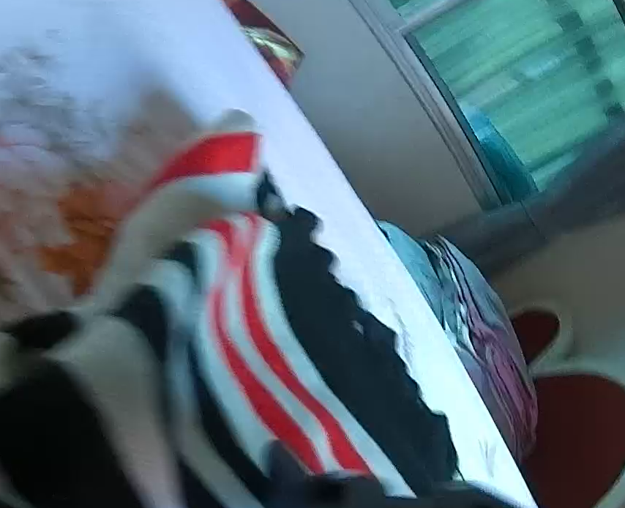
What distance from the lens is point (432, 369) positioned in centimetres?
47.5

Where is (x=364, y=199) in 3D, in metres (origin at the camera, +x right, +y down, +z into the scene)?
(0.191, -0.197, 1.952)

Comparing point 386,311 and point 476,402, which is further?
point 476,402

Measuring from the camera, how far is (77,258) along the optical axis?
15.9 cm

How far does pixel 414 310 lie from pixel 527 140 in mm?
2398

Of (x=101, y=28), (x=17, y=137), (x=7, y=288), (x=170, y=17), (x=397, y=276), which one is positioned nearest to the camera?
(x=7, y=288)

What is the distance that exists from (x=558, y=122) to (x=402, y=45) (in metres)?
1.242

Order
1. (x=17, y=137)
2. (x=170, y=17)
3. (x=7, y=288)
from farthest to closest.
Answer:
(x=170, y=17) > (x=17, y=137) > (x=7, y=288)

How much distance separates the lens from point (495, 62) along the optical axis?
2.444m

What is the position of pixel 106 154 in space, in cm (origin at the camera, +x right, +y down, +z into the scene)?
(-7.9, -4.1, 20.1)

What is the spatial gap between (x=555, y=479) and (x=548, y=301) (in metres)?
0.803

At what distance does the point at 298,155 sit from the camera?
41.6 centimetres

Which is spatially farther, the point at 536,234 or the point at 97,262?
the point at 536,234

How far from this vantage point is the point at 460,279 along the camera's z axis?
1329mm

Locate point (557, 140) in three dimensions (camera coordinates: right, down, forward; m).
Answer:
(1.292, -0.608, 2.587)

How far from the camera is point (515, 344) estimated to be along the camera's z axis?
1.295 m

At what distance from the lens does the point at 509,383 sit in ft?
3.800

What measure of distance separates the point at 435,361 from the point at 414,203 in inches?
59.64

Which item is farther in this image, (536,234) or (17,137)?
(536,234)

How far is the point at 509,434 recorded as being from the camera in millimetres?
1136

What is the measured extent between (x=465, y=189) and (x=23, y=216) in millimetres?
1936

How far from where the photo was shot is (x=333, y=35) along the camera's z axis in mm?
1719

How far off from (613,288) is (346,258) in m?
1.898
